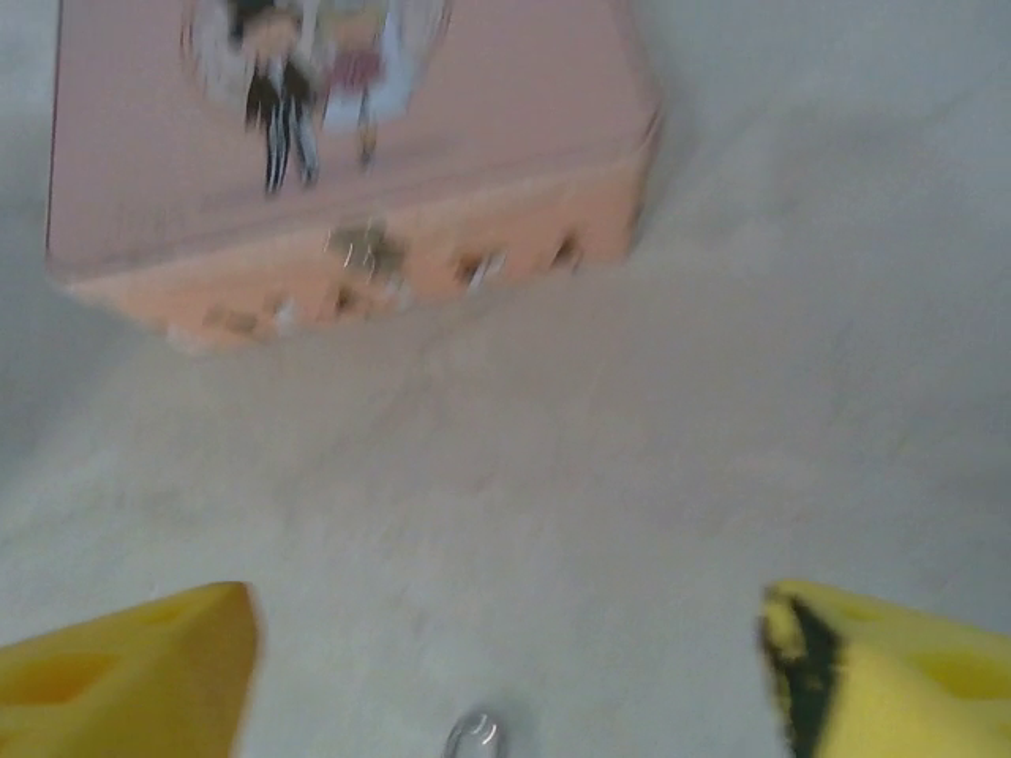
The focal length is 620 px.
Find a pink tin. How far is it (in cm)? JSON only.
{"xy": [340, 150], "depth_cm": 23.9}
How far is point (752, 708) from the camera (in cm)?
24.2
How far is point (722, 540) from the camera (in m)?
0.261
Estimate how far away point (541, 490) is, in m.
0.277
